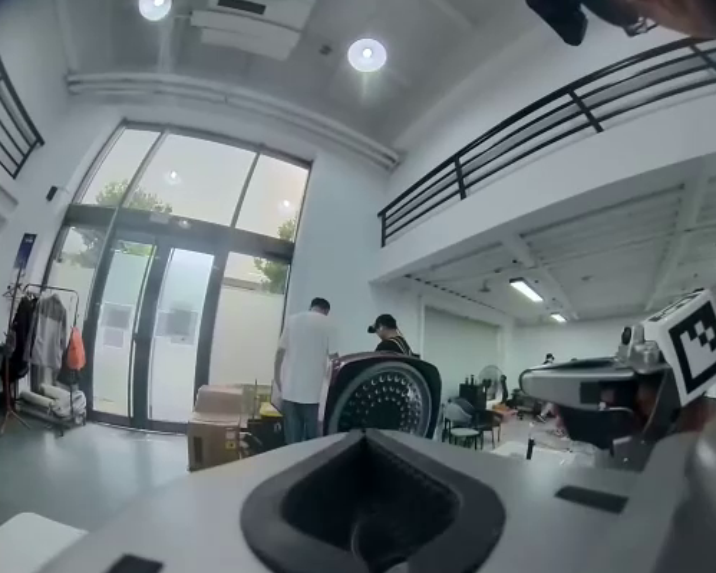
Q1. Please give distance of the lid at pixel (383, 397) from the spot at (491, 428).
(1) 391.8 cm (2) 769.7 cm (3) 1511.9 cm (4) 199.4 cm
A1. 1

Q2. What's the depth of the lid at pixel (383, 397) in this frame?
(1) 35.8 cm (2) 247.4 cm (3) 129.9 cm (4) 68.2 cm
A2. 1

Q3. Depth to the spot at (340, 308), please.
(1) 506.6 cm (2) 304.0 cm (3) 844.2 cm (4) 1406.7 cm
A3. 2

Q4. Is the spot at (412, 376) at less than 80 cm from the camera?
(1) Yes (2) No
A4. 1

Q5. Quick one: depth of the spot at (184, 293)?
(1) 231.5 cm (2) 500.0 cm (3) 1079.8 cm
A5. 1

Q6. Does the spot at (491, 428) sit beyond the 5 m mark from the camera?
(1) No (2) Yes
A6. 1

